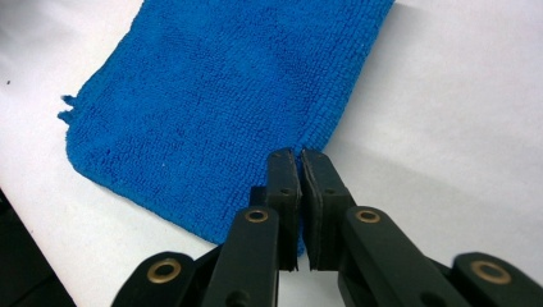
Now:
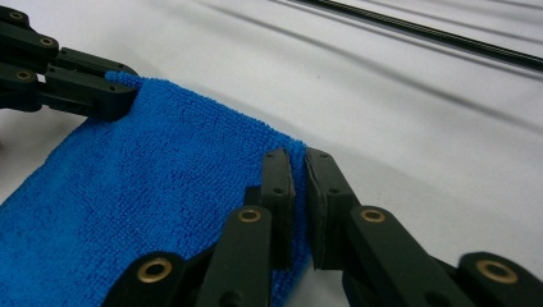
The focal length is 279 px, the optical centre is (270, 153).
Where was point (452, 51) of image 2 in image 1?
out of view
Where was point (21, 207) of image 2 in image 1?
[123, 60]
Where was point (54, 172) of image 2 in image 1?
[145, 32]
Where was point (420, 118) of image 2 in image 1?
out of view
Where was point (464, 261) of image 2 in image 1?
on the gripper
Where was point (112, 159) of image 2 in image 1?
[198, 13]
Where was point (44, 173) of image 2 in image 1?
[135, 35]
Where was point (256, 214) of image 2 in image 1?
on the gripper
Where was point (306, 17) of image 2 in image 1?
out of view
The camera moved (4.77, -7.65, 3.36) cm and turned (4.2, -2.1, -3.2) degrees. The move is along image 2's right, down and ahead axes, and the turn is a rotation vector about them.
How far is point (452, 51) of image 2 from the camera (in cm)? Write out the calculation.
Same point in image 1: out of view, so can't triangulate
Depth by eye ~ 12.5 cm
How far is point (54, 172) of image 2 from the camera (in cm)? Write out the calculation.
Same point in image 1: (145, 32)
Lens distortion: small
With the camera's turn undone = (145, 32) rotated by (-4.2, 2.1, 3.2) degrees = (167, 51)
Disparity in y = 51 - 172 = -121 px
Pixels from centre = 51 - 153 = -102 px
Depth = (focal length * move down - pixels from centre * move ahead) / disparity = (279 * (-7.65) - (-102) * 3.36) / (-121) = (-2134.35 - (-342.72)) / (-121) = -1791.63 / (-121) = 14.8 cm
